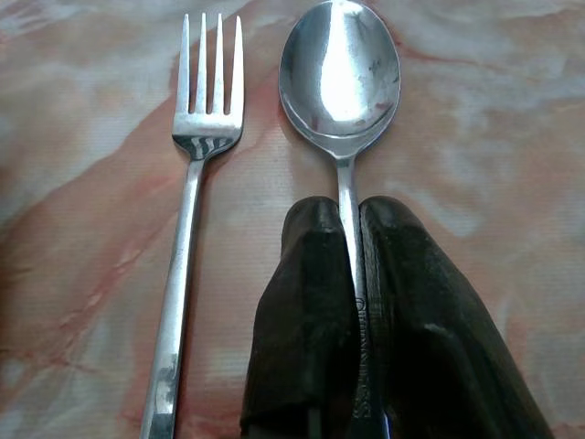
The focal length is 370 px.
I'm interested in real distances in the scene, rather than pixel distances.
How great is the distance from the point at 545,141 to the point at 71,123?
0.16 metres

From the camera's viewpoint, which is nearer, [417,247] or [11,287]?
[417,247]

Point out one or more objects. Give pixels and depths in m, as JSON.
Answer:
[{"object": "spoon", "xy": [340, 77], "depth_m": 0.131}]

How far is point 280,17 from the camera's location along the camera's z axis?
144 millimetres

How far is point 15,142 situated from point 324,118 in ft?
0.34

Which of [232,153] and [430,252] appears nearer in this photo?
[430,252]

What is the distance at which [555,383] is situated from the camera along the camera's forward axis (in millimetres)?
89

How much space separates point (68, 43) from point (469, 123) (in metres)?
0.15

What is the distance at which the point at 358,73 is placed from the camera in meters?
0.13

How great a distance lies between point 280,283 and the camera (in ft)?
0.25

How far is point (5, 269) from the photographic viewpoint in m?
0.10

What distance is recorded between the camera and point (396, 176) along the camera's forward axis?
116 mm

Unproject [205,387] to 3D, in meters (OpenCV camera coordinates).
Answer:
(-0.021, 0.039, 0.086)

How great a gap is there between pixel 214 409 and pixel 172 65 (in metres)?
0.12

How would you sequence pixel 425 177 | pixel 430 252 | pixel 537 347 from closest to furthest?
pixel 430 252, pixel 537 347, pixel 425 177

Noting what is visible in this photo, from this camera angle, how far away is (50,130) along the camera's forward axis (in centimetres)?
12.3

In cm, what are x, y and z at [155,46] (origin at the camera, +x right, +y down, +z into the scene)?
(-5.2, -6.5, 13.8)

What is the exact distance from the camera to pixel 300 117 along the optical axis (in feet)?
0.42
